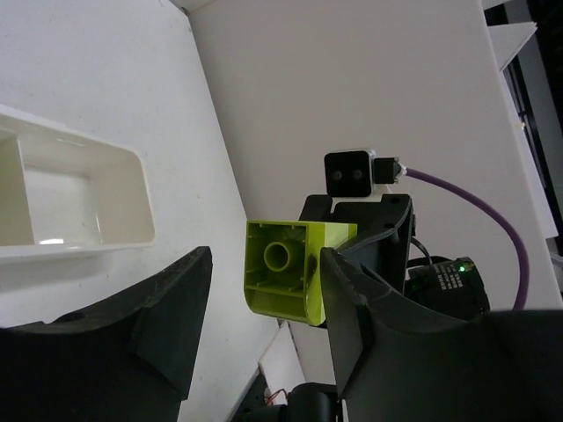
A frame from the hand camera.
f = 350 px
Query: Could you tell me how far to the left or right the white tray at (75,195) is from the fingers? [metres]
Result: Left: 0.191m
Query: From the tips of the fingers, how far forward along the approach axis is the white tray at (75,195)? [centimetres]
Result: 13.8cm
